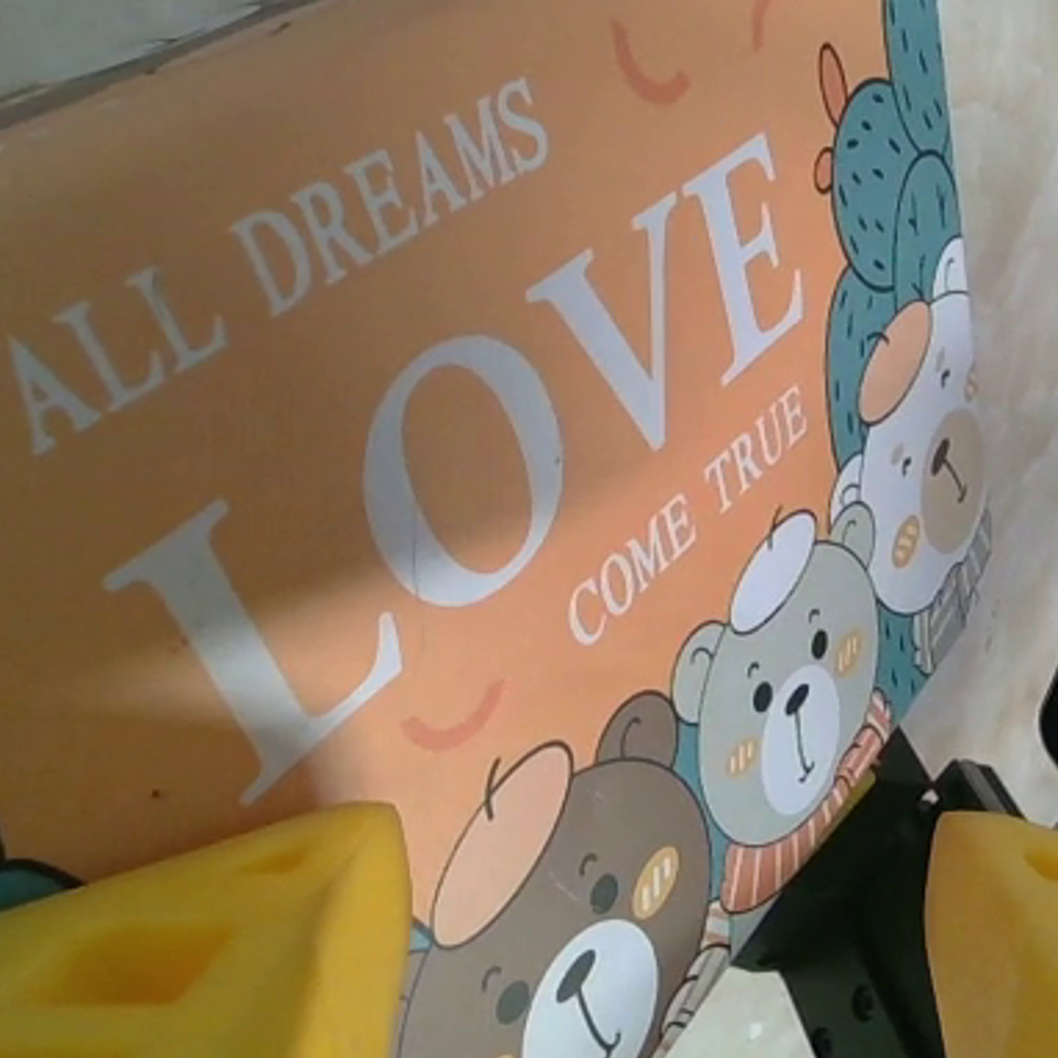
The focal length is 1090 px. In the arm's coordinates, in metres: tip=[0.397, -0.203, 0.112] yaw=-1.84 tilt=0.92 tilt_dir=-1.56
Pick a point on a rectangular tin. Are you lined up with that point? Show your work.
Rectangular tin: pixel (347, 427)
Spot straight below the gripper: (491, 782)
Gap right in the picture ≈ -0.014 m
Gap up in the picture ≈ 0.037 m
Picture right, in the arm's axes = (cos(yaw), sin(yaw)) = (cos(-1.84), sin(-1.84)) = (-0.266, -0.964)
Picture up, in the arm's axes = (-sin(yaw), cos(yaw)) = (0.964, -0.266)
Move = gap right × picture right + gap up × picture up = -0.014 × (-0.266, -0.964) + 0.037 × (0.964, -0.266) = (0.039, 0.004) m
Goal = tip + move = (0.397, -0.203) + (0.039, 0.004) = (0.436, -0.199) m
Length of the move = √(0.039² + 0.004²) = 0.039 m
Lined up (within 0.02 m)? 0.039 ≥ 0.02, so no
